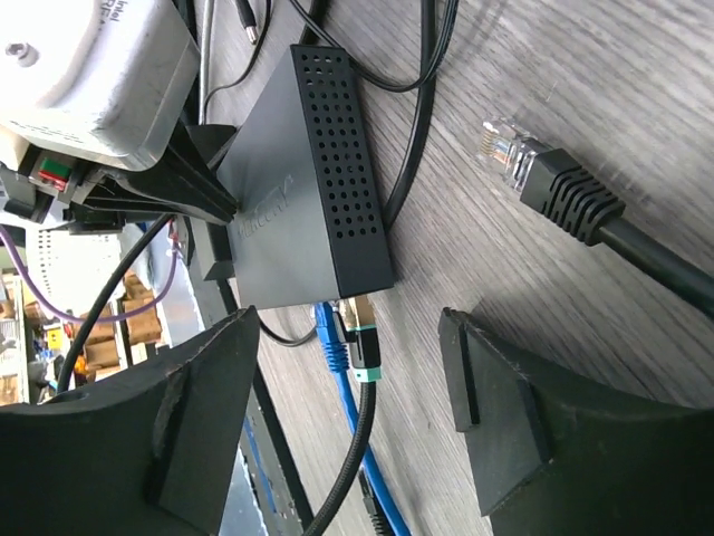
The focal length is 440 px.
Euclidean the surface at (388, 487)–the surface at (360, 264): 119 mm
distance camera to the surface at (13, 308): 3334 mm
shallower of the surface at (360, 264) and the surface at (105, 482): the surface at (105, 482)
the surface at (191, 394) camera distance: 92 mm
